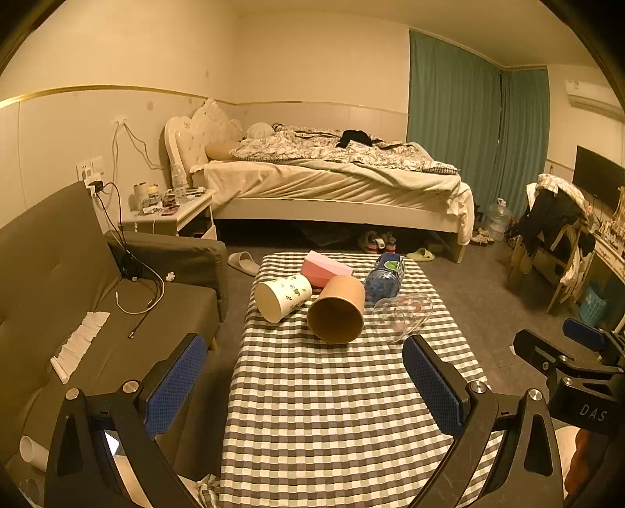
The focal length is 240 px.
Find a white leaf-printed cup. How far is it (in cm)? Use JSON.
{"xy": [283, 297], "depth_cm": 37.1}
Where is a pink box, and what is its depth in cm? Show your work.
Position in the image: (326, 267)
Edge pixels: (318, 287), (331, 258)
Apparent size = √((331 − 318)² + (287 − 258)²) = 32 px
Actual size ≈ 6.1 cm
Depth = focal length × actual size ÷ apparent size = 240 × 6.1 ÷ 32 = 45.8 cm
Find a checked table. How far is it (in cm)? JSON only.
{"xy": [332, 410], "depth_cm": 26.8}
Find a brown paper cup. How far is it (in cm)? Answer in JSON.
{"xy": [338, 308], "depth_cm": 38.7}
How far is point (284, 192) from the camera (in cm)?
141.1
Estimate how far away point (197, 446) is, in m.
0.580
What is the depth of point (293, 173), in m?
1.363
